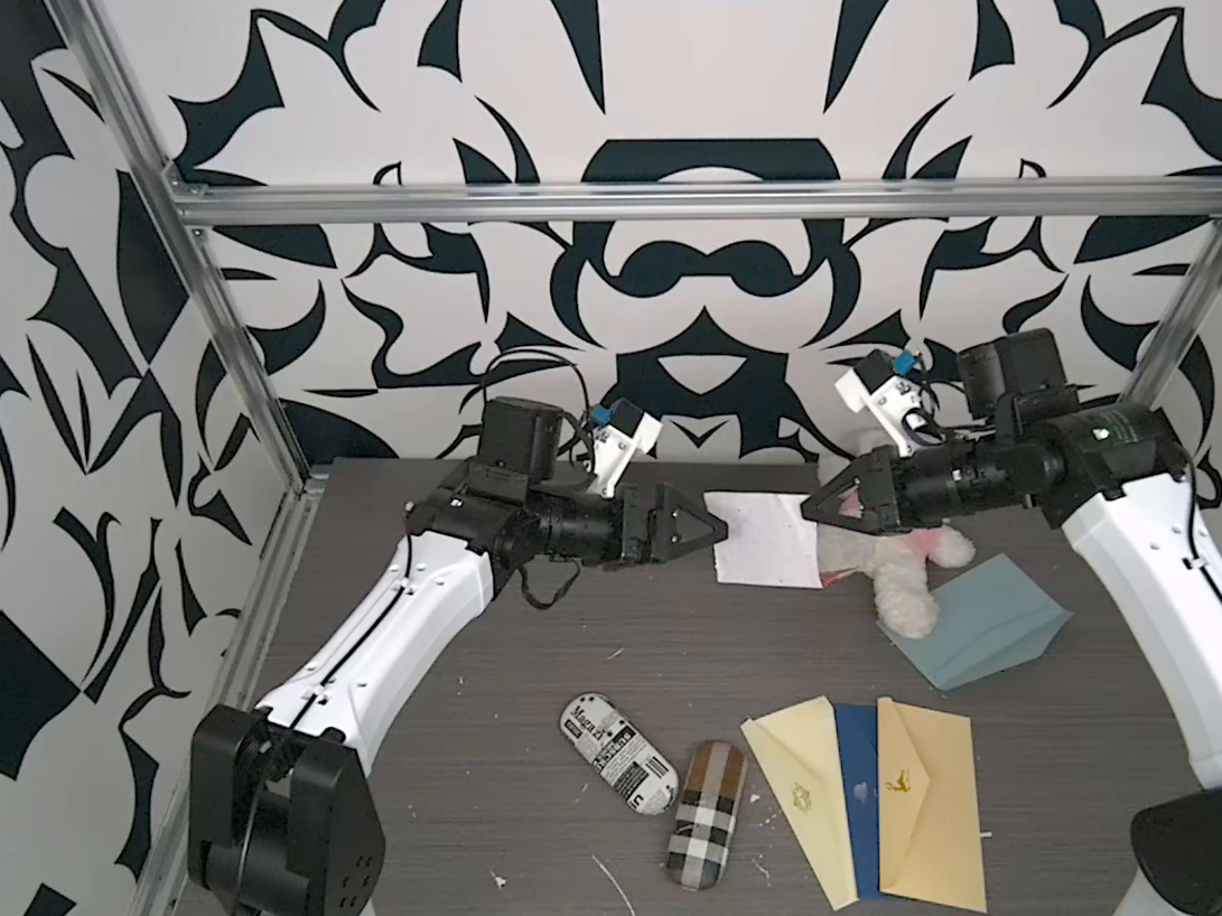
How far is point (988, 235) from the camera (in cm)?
100.1
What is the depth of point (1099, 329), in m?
1.098
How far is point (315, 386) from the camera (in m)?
1.152
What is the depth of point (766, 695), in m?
0.992
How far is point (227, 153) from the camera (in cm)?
90.8
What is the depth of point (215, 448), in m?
1.078
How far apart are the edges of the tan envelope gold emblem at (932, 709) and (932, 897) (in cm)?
20.6
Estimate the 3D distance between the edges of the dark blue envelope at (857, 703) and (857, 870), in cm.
18.3
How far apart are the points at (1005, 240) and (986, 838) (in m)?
0.683
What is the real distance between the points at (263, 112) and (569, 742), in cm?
73.5
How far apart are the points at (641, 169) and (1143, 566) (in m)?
0.681
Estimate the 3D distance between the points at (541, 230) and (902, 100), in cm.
41.4
